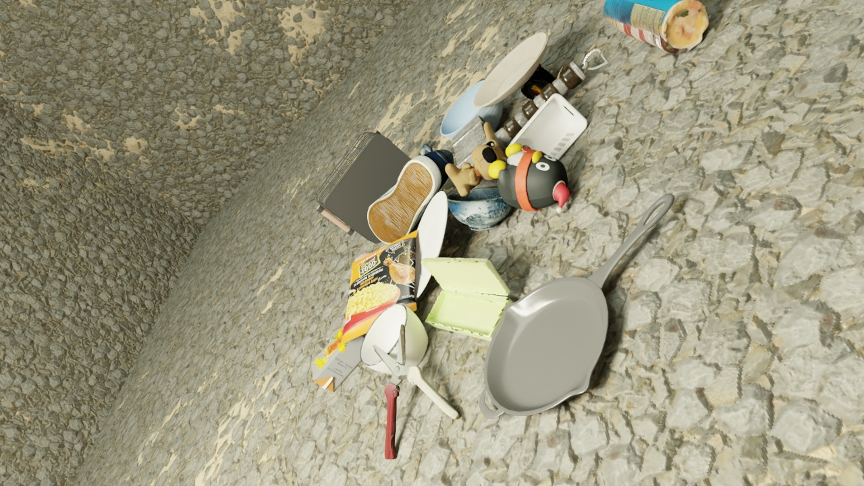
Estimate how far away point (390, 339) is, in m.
0.986
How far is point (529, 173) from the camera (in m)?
0.916
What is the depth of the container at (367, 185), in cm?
144.6
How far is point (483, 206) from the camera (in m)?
1.028
